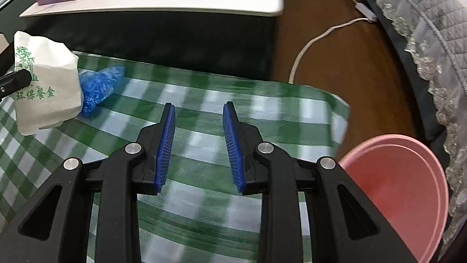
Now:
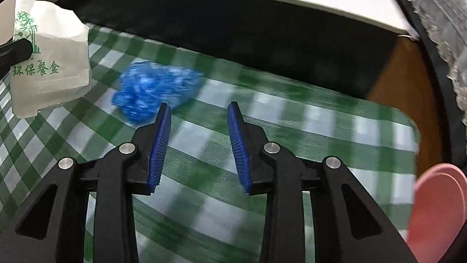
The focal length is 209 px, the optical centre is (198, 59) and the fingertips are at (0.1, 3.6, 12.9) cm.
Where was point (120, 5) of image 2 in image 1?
[72, 28]
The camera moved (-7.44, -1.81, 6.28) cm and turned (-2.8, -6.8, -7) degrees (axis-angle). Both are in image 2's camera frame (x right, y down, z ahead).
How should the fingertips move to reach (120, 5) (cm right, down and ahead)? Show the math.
Match in image 1: (72, 28)
Lens distortion: too large to triangulate
Depth ≈ 29.0 cm
Right of the camera ≈ -11.7 cm
Down from the camera ≈ -8.0 cm
Offset = (right, down, depth) − fingertips = (-11.7, -8.0, 29.0) − (0.1, 3.6, 12.9) = (-11.8, -11.6, 16.1) cm
Would closing now pinch that exact spot? no
